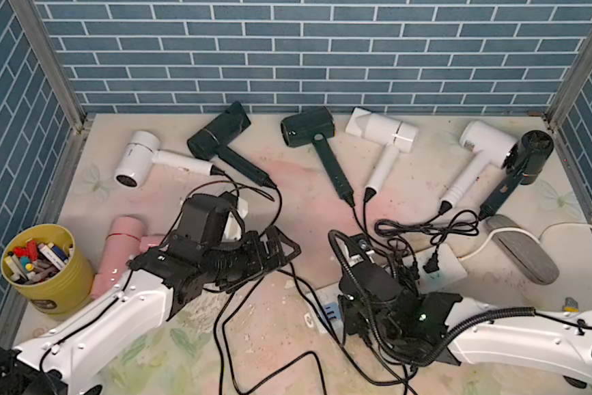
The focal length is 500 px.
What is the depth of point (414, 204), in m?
1.071
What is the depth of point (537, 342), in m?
0.514
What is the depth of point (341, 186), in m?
1.069
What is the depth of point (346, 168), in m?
1.123
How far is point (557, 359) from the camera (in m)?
0.492
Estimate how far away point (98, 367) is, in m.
0.504
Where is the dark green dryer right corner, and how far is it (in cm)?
(524, 162), 106.8 cm
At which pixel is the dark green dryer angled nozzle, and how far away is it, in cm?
(213, 141), 111.4 cm
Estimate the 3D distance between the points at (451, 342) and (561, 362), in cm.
12.1
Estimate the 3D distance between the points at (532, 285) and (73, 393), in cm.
82.3
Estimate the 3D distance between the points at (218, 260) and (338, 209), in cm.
40.2
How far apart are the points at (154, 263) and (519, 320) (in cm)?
43.0
